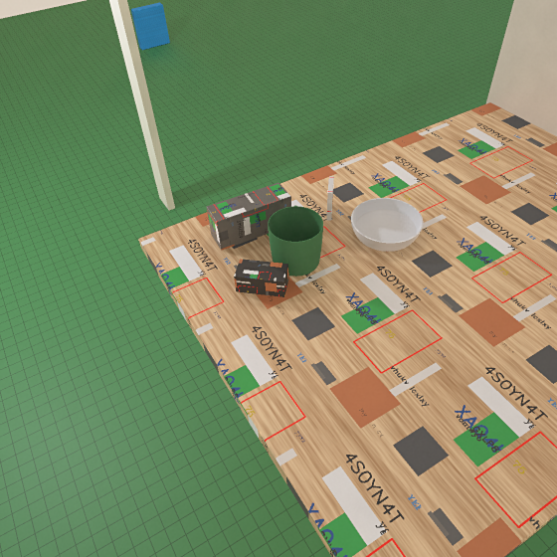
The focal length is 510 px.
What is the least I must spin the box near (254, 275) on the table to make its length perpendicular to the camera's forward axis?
11 degrees

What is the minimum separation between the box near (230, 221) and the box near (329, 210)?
7 centimetres

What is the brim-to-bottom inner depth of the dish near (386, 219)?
2 centimetres

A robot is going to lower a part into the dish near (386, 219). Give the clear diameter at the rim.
13 centimetres

